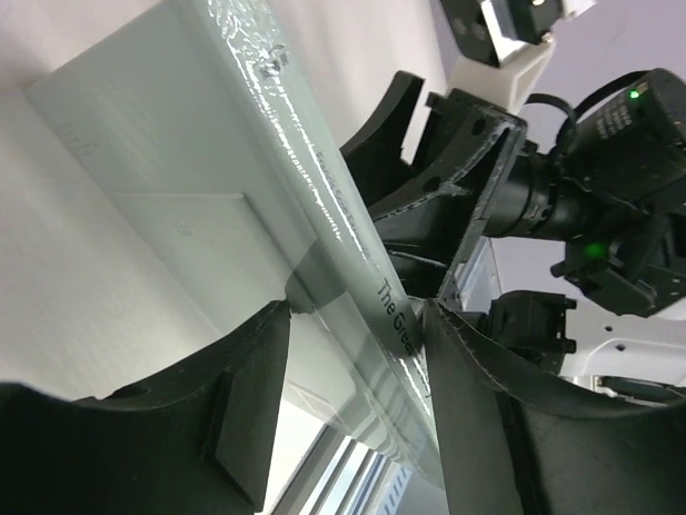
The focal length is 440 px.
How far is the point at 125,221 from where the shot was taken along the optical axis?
0.213m

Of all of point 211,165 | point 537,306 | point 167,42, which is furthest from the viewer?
point 537,306

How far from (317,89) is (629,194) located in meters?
0.234

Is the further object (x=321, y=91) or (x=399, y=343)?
(x=321, y=91)

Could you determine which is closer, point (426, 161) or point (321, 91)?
point (426, 161)

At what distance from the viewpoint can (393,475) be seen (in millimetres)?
429

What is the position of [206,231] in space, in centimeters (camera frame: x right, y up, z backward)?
(-5.0, 0.9, -15.9)

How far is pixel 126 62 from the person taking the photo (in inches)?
4.61

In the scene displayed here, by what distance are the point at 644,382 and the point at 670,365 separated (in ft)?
0.102

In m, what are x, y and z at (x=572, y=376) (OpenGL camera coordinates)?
(0.219, -0.114, -0.408)

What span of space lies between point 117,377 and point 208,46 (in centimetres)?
17.3

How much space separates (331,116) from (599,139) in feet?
0.675

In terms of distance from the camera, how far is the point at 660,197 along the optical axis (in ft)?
0.778

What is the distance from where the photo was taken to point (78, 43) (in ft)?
0.648

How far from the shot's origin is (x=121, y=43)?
11.3cm

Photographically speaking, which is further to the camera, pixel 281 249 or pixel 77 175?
pixel 77 175

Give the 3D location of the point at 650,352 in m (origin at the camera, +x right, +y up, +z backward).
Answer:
(0.271, -0.083, -0.373)

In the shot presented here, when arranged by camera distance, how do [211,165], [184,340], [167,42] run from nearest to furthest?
[167,42], [211,165], [184,340]

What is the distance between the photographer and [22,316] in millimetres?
177

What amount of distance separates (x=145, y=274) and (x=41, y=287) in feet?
0.154

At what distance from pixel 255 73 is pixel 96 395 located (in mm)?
174

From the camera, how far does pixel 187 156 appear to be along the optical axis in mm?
129

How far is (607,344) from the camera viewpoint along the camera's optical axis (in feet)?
1.271
